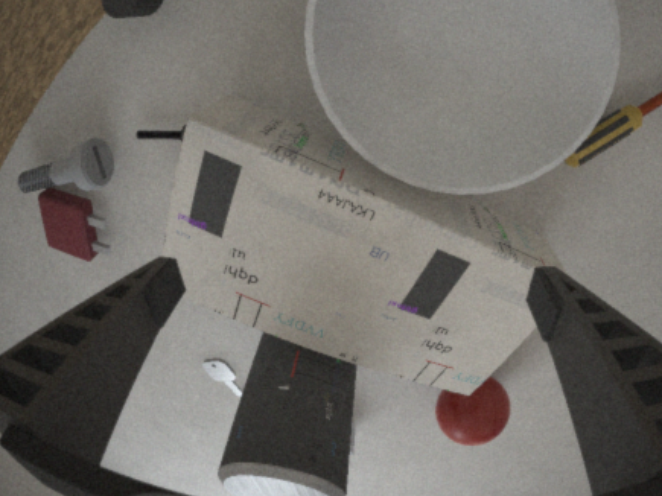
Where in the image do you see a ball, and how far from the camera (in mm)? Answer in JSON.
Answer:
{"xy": [474, 413], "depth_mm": 231}

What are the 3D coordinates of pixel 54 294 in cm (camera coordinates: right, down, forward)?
(-26.4, 4.9, 30.0)

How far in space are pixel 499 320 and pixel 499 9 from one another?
0.15 meters

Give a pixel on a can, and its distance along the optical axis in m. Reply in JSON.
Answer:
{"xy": [291, 431], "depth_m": 0.169}

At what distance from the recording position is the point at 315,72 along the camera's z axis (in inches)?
5.35

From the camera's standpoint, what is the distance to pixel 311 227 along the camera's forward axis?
0.16 meters

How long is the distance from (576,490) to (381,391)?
17.27 inches

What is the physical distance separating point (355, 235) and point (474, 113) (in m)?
0.08

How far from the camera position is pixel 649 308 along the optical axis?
22.2cm

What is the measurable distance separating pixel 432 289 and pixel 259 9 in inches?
6.21

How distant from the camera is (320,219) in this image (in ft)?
0.53

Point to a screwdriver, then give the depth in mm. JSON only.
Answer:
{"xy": [629, 119], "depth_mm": 143}

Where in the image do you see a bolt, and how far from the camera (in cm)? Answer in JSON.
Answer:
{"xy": [162, 134], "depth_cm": 19.2}

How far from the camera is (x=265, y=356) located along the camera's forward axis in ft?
0.70

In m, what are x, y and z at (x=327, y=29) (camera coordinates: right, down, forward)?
(-0.003, -0.087, 0.136)

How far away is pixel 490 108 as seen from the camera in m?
0.16

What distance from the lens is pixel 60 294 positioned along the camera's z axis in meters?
0.30

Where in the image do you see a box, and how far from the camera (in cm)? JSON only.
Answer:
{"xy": [346, 251], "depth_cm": 16.7}

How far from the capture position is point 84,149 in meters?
0.19

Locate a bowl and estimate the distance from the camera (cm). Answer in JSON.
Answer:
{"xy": [461, 38], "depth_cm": 14.9}
